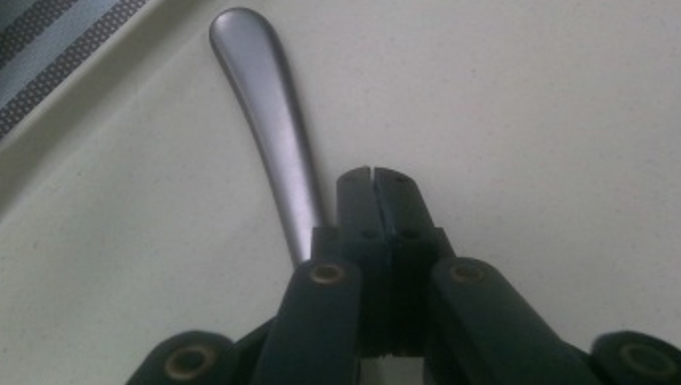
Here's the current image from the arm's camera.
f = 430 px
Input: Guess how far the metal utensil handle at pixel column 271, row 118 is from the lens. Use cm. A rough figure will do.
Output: 12 cm
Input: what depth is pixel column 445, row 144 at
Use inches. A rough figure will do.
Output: 5 in
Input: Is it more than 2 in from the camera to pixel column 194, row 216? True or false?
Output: true
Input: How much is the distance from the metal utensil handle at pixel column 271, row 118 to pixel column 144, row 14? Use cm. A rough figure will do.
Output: 5 cm
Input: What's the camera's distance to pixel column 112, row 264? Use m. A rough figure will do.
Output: 0.11 m
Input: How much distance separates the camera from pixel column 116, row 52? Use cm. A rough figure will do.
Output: 12 cm
